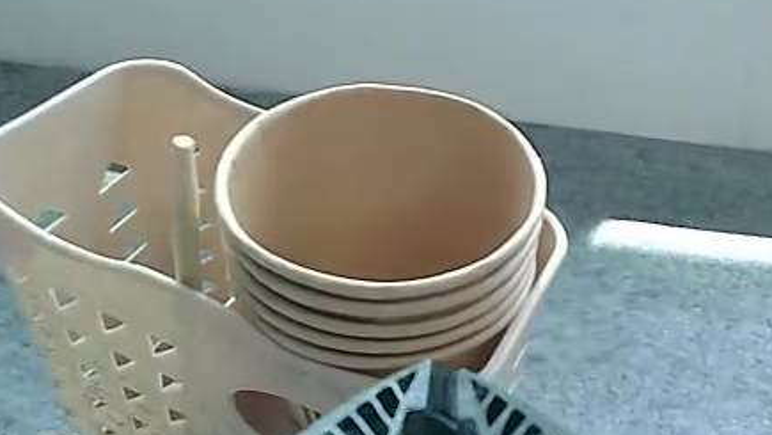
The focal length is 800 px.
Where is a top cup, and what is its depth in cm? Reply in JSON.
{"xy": [368, 190], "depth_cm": 22.0}
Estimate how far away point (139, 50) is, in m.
0.510
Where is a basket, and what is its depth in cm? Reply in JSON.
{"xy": [151, 355], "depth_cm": 20.7}
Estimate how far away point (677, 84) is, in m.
0.527
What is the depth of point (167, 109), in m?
0.247
